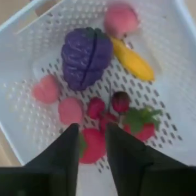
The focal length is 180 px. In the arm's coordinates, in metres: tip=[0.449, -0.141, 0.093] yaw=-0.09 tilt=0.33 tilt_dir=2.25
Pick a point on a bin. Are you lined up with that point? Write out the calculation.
Bin: at (10, 32)
Where the gripper would land: (104, 105)
Gap right in the image: about -0.065 m
Gap up in the image: about 0.065 m
Image right, in the arm's axes = (cos(yaw), sin(yaw)) = (cos(-0.09), sin(-0.09)) = (0.996, -0.090)
Image up, in the arm's axes = (-sin(yaw), cos(yaw)) = (0.090, 0.996)
Move = gap right * image right + gap up * image up = -0.065 * (0.996, -0.090) + 0.065 * (0.090, 0.996) = (-0.059, 0.071) m
Goal = tip + move = (0.449, -0.141) + (-0.059, 0.071) = (0.390, -0.070) m
Length of the move = sqrt((-0.059)^2 + 0.071^2) = 0.092 m
Lined up (within 0.02 m)? 0.092 >= 0.02, so no
